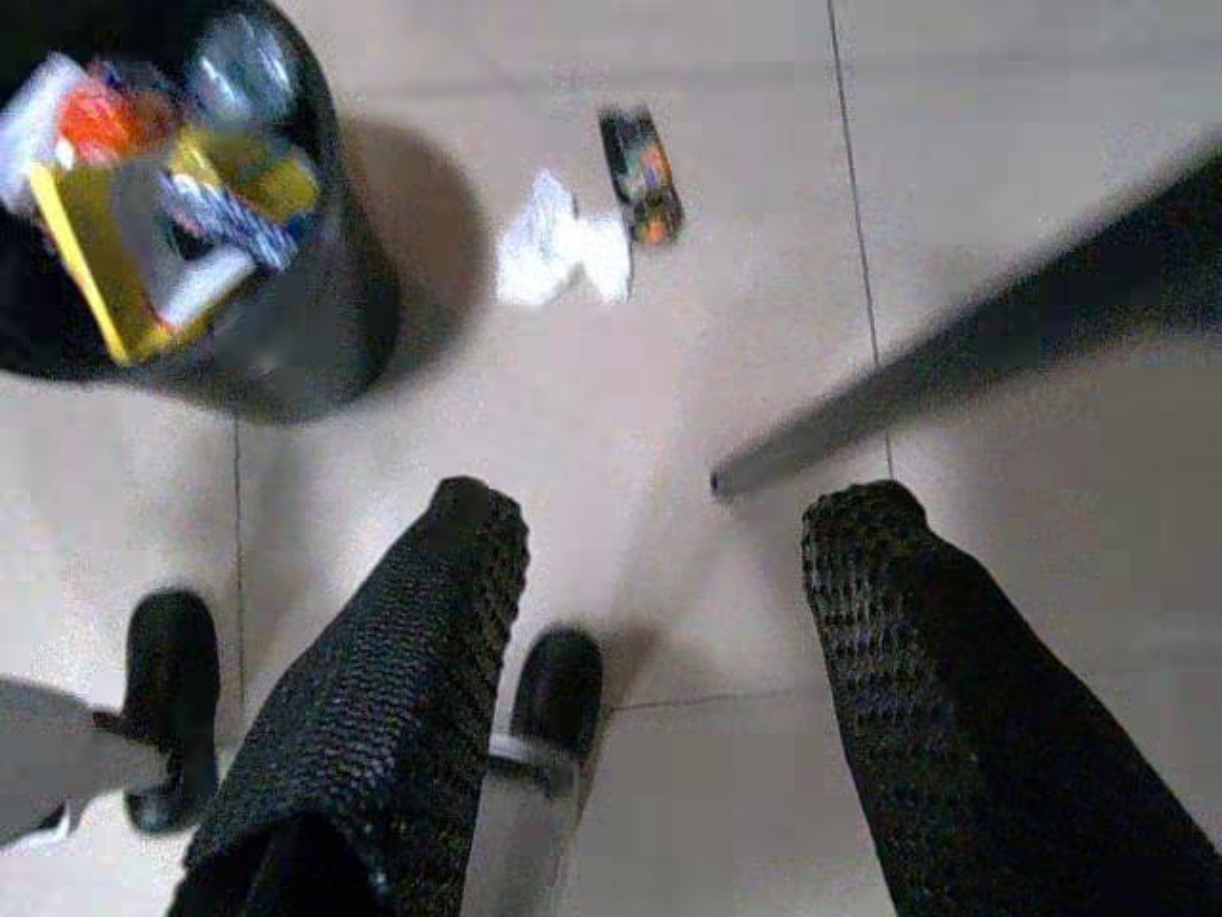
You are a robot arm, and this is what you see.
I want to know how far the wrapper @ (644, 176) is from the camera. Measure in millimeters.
about 633 mm
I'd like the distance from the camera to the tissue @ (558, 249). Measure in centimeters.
about 63.4 cm
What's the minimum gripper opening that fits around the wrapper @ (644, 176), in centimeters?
about 4.9 cm
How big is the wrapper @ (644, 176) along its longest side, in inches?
about 4.4 in
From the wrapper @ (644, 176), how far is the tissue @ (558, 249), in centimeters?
about 9.3 cm
